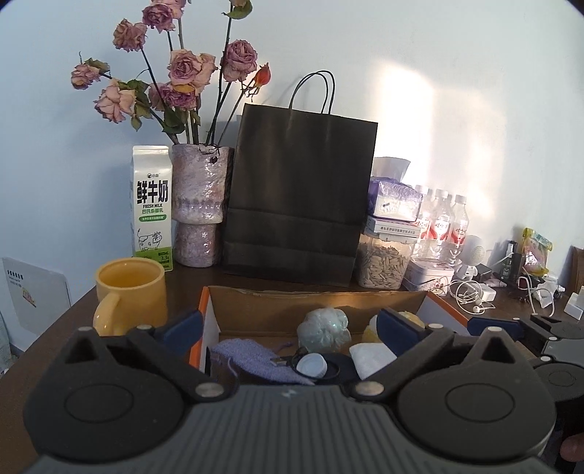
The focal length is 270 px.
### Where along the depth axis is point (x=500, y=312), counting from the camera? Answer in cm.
47.1 centimetres

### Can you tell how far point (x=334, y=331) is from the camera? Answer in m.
0.303 metres

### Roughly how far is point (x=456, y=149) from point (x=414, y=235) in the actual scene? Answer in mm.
303 millimetres

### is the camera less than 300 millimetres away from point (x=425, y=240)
No

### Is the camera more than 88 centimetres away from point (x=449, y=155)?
No

